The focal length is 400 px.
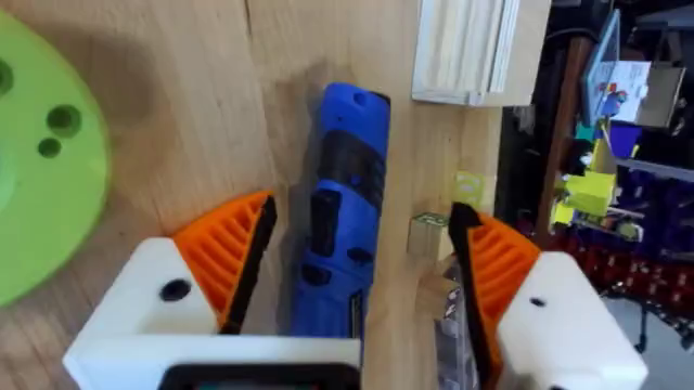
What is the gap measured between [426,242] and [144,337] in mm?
234

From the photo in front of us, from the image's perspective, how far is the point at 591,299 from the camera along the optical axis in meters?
0.150

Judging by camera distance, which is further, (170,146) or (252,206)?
(252,206)

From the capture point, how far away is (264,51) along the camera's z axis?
0.600 ft

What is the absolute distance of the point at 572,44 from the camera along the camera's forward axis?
3.509 feet

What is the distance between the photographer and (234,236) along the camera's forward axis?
177 millimetres

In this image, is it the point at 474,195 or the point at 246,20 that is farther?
the point at 474,195

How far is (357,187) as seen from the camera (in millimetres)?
205

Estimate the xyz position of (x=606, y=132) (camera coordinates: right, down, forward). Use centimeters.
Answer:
(88.7, -19.7, 137.9)

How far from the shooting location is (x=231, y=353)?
0.114m

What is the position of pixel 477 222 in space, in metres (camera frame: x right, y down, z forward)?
(0.060, 0.016, 0.188)

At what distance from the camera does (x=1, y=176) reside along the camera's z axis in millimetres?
109

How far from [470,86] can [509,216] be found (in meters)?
3.426

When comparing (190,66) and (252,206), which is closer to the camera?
(190,66)

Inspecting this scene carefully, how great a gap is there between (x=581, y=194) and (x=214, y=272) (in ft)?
4.486

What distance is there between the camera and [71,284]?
144 millimetres

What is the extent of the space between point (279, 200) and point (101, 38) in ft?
0.353

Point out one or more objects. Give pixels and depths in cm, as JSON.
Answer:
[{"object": "screwdriver", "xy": [342, 217], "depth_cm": 20.3}]
